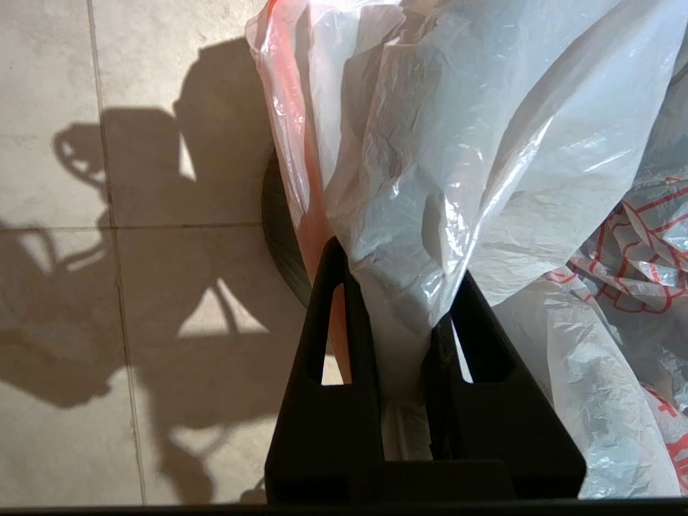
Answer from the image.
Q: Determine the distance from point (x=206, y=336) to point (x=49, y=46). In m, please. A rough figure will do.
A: roughly 0.24m
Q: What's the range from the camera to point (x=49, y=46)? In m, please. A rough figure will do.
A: roughly 0.32m
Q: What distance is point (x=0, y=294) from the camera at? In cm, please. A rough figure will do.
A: roughly 34cm
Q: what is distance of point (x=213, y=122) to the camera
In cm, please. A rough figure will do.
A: roughly 36cm
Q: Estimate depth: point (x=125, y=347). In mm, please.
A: roughly 377mm
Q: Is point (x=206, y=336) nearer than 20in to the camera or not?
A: yes
